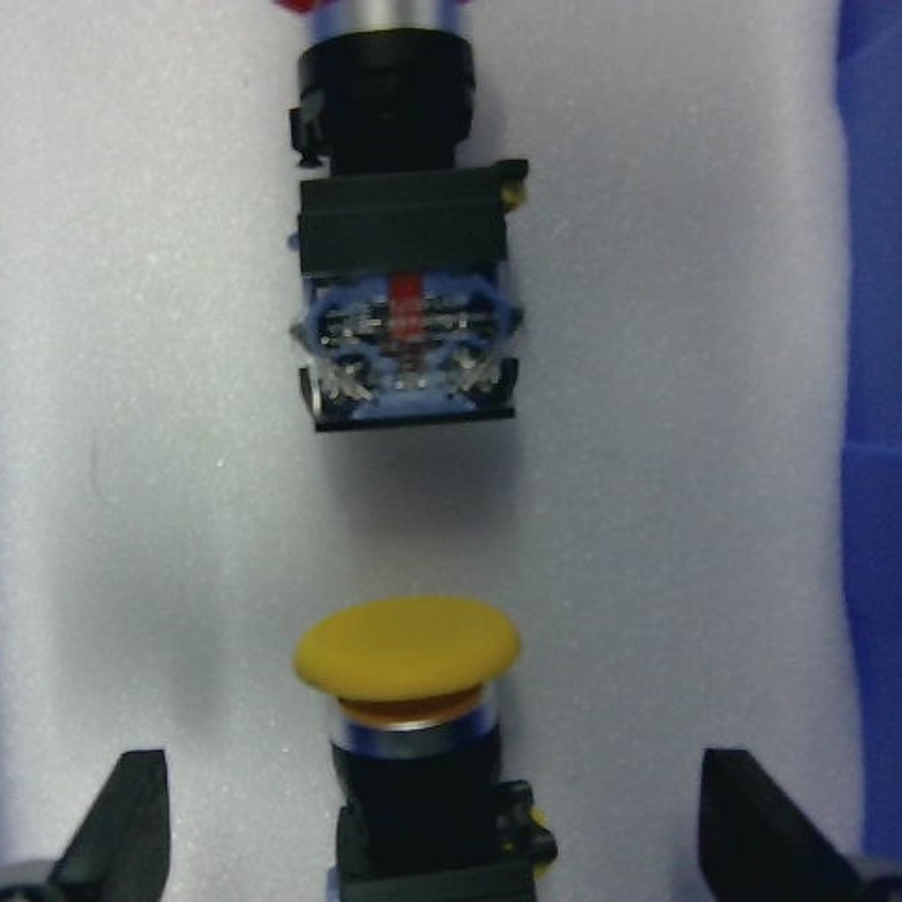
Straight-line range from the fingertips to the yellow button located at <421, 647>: 2.9 cm.
